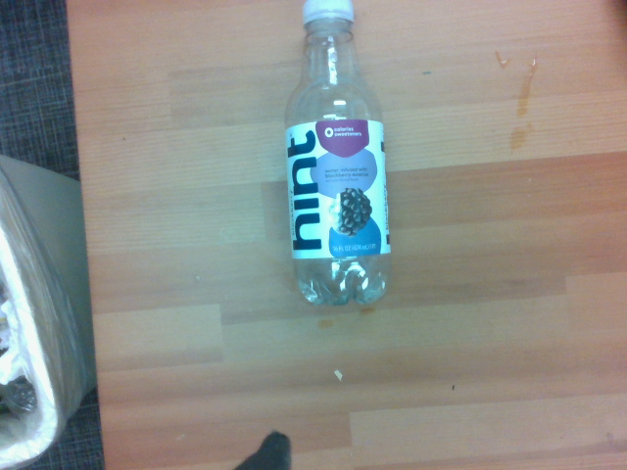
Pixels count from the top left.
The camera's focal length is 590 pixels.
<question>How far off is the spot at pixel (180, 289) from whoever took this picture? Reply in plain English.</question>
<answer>It's roughly 40.3 cm from the lens.</answer>
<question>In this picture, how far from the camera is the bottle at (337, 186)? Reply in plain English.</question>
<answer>Roughly 35.1 cm from the viewpoint.</answer>
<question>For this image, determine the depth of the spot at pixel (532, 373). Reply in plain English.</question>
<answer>Roughly 40.2 cm.</answer>
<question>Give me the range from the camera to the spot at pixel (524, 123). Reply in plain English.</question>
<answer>Close to 40.4 cm.</answer>
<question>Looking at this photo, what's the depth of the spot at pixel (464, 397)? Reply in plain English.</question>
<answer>The camera is 40.1 cm from the spot at pixel (464, 397).</answer>
